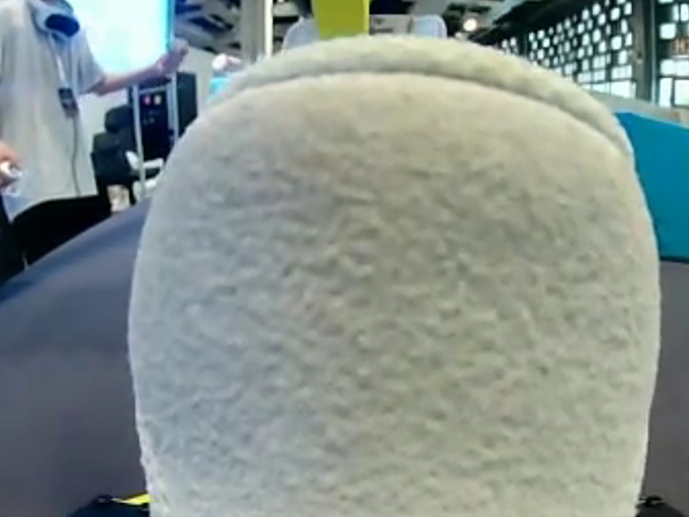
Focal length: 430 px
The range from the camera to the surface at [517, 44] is six hundred forty centimetres.
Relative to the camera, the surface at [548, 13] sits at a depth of five hundred ninety-seven centimetres.
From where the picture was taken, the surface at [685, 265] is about thirty-three centimetres away.
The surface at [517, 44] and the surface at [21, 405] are seven hundred ninety-four centimetres apart.
